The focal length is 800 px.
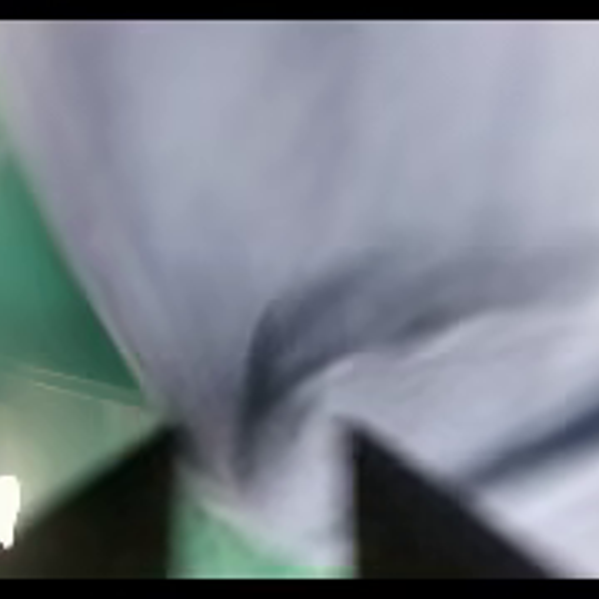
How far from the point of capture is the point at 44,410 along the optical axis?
171 mm

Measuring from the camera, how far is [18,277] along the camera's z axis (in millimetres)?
156

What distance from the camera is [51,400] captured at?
17.0 cm

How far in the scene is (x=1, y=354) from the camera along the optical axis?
0.531 ft

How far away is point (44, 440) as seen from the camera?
0.570 ft

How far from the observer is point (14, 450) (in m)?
0.173

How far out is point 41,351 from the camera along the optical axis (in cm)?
16.4

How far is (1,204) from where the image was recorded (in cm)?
14.9

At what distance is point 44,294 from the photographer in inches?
6.27
